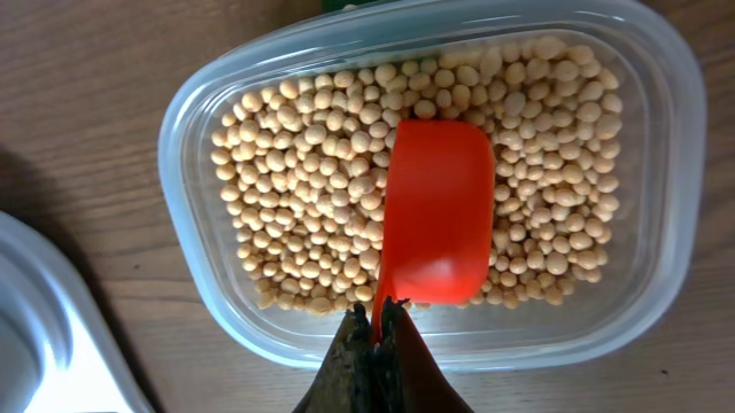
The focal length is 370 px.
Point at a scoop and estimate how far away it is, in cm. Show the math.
Location: (438, 223)
Endpoints: (429, 302), (449, 120)
Span in pixels = √((449 - 429)² + (302 - 120)²) = 183 px
Actual span ≈ 5.5 cm
Distance = focal length · actual span / span in pixels = 370 · 5.5 / 183 = 11.1 cm
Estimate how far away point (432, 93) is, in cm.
12.1
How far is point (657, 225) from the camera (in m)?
0.110
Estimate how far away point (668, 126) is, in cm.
10.0
